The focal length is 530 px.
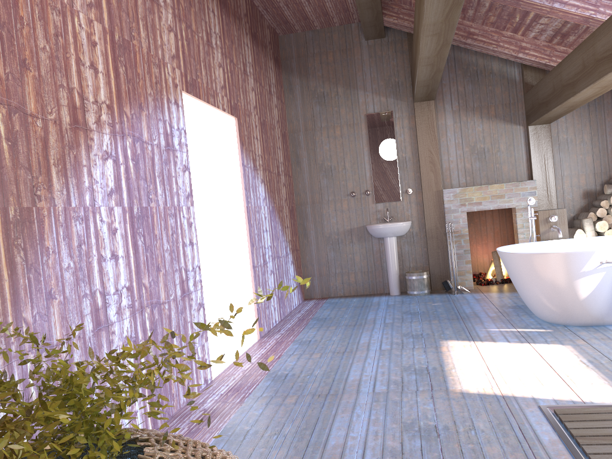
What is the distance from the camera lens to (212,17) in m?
4.68

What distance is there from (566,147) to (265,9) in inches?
161

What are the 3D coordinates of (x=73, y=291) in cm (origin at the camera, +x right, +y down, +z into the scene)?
(-107, 29, 245)

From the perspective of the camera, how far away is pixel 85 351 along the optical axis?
250 centimetres

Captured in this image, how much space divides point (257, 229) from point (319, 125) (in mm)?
2370

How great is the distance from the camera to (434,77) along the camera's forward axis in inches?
221

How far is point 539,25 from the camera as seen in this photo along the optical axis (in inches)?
220

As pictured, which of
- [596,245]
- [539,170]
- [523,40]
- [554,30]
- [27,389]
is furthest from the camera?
[539,170]

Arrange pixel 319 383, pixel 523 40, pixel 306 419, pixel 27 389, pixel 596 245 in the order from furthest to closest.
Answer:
pixel 523 40, pixel 596 245, pixel 319 383, pixel 306 419, pixel 27 389

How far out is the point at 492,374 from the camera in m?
3.42

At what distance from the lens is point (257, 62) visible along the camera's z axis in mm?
6031

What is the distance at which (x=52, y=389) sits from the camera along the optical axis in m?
0.94

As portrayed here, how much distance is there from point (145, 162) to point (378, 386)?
203 centimetres

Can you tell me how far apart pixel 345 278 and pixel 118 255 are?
4676 mm

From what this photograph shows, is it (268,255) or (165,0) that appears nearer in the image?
(165,0)

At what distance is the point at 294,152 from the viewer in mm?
7280

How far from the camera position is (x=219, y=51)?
477cm

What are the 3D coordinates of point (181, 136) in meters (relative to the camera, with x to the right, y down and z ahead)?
(-0.89, -0.67, 3.81)

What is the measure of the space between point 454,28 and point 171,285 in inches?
112

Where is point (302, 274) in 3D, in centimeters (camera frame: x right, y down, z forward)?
(-5, 61, 731)

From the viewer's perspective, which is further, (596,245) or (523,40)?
(523,40)

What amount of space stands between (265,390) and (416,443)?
4.26ft
